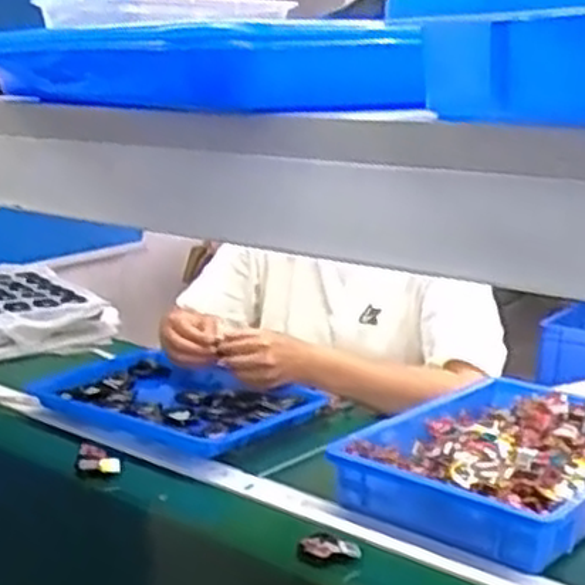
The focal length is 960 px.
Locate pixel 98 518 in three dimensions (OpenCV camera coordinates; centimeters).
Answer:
(-37.6, 44.0, 180.9)

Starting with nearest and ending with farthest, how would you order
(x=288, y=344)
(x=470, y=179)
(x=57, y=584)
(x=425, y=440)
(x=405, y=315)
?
1. (x=470, y=179)
2. (x=425, y=440)
3. (x=288, y=344)
4. (x=405, y=315)
5. (x=57, y=584)

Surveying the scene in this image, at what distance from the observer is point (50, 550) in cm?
179.9

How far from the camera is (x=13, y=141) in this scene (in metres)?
0.49

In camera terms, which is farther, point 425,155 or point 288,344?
point 288,344

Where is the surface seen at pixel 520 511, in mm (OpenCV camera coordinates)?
(198, 192, 842)

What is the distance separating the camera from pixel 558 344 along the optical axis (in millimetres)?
2821

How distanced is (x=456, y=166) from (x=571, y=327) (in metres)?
2.56

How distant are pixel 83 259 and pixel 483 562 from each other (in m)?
1.73

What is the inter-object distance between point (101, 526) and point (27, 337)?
0.60 meters

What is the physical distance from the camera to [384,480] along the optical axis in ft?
3.02

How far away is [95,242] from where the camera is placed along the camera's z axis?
2434 millimetres

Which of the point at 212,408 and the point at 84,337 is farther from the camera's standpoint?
the point at 84,337

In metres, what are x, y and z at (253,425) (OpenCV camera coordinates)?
(-0.044, 0.148, 1.057)

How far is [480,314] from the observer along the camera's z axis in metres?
1.22

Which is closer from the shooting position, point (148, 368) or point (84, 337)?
point (148, 368)

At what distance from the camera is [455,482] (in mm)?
882

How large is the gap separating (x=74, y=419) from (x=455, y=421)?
451 millimetres

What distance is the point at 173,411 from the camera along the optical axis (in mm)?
1127

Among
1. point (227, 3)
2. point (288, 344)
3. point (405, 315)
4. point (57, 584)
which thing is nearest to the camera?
point (227, 3)

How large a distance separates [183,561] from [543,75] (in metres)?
1.81

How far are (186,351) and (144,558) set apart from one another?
92.0 centimetres

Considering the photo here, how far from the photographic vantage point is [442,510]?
0.89 metres
